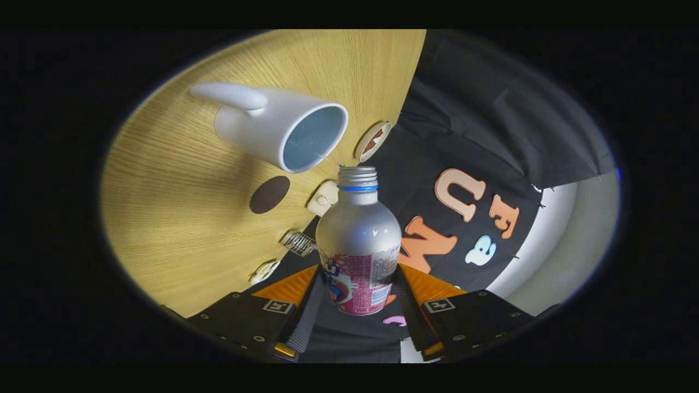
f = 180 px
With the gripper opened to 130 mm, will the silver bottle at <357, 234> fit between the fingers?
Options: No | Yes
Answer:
Yes
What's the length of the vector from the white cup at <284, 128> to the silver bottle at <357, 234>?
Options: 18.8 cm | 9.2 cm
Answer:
9.2 cm
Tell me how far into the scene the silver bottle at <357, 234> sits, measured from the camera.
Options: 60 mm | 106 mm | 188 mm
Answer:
106 mm
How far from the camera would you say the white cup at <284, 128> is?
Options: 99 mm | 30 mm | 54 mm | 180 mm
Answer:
99 mm
